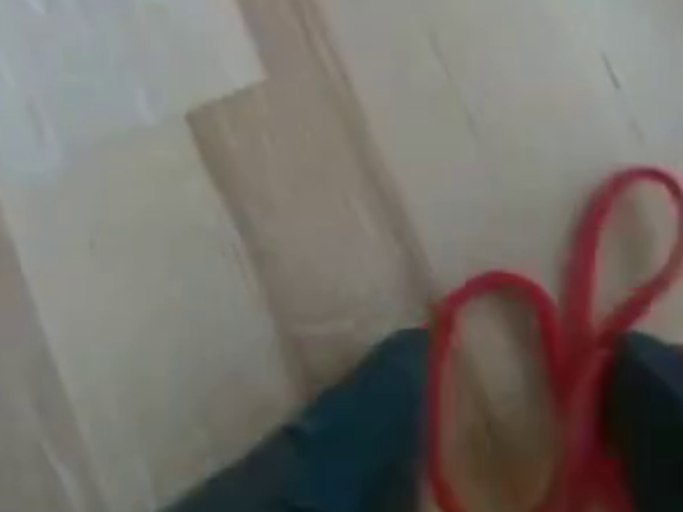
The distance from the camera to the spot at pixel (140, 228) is 9.9 cm.
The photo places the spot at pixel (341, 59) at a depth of 9.6 cm.
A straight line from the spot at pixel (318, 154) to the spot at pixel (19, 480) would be 5.4 cm long.
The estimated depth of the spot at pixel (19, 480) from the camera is 9.9 cm.
